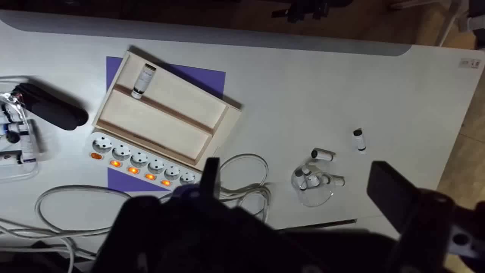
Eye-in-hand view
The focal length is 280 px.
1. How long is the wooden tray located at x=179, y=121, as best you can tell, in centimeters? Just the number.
28.6
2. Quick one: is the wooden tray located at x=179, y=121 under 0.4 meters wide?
Yes
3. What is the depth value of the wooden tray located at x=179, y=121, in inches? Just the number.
26.2
